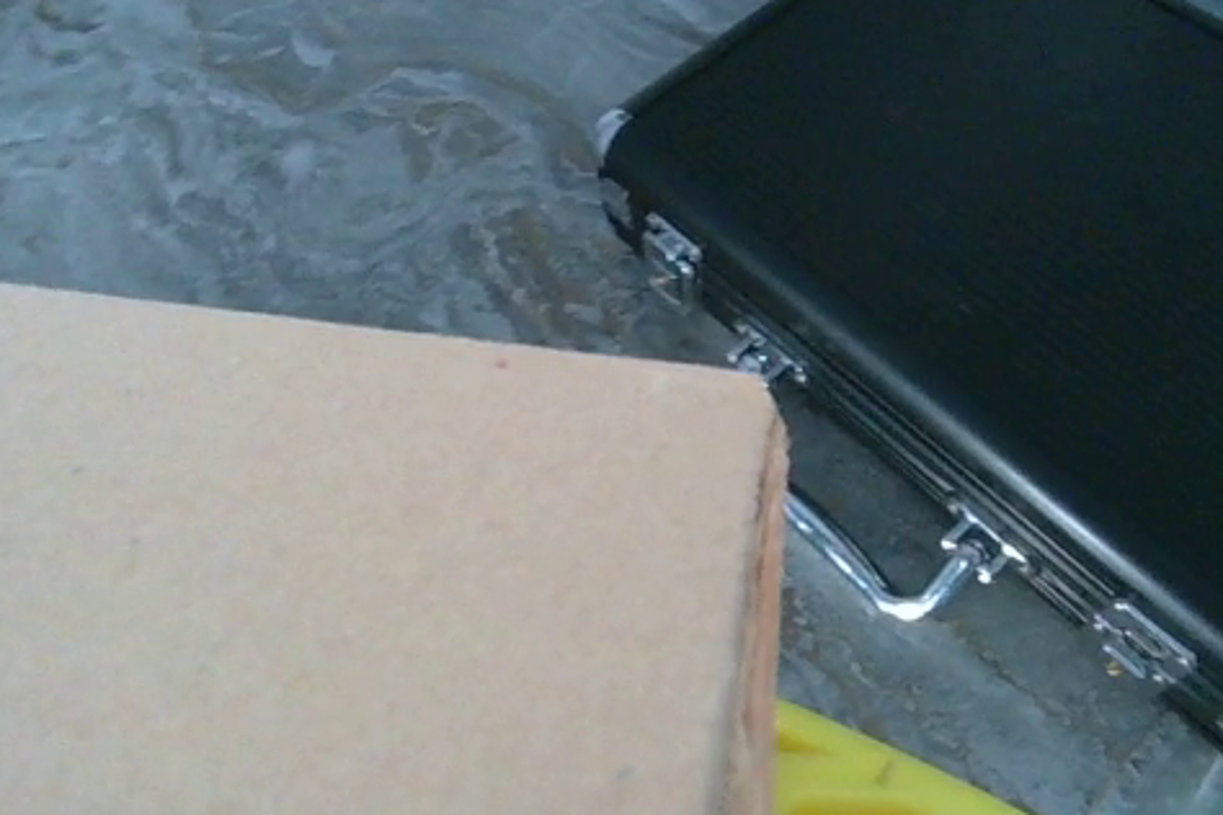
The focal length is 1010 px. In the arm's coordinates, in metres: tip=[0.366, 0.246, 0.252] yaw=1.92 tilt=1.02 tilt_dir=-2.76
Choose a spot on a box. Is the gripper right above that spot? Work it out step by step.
Box: pixel (269, 607)
Going straight down, the gripper lands at: (670, 756)
Error right in the picture ≈ -0.024 m
Error up in the picture ≈ 0.004 m
Picture right, in the arm's axes = (cos(yaw), sin(yaw)) = (cos(1.92), sin(1.92)) = (-0.342, 0.940)
Picture up, in the arm's axes = (-sin(yaw), cos(yaw)) = (-0.940, -0.342)
Move = error right × picture right + error up × picture up = -0.024 × (-0.342, 0.940) + 0.004 × (-0.940, -0.342) = (0.004, -0.024) m
New position = tip + move = (0.366, 0.246) + (0.004, -0.024) = (0.370, 0.222) m
Distance to move = √(0.004² + (-0.024)²) = 0.024 m
Lined up (within 0.02 m)? 0.024 ≥ 0.02, so no
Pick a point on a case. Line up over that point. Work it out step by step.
Case: pixel (1095, 349)
Going straight down, the gripper lands at: (670, 756)
Error right in the picture ≈ 0.121 m
Error up in the picture ≈ 0.149 m
Picture right, in the arm's axes = (cos(yaw), sin(yaw)) = (cos(1.92), sin(1.92)) = (-0.342, 0.940)
Picture up, in the arm's axes = (-sin(yaw), cos(yaw)) = (-0.940, -0.342)
Move = error right × picture right + error up × picture up = 0.121 × (-0.342, 0.940) + 0.149 × (-0.940, -0.342) = (-0.181, 0.063) m
New position = tip + move = (0.366, 0.246) + (-0.181, 0.063) = (0.185, 0.309) m
Distance to move = √((-0.181)² + 0.063²) = 0.192 m
Lined up before moving (within 0.02 m)? 0.192 ≥ 0.02, so no
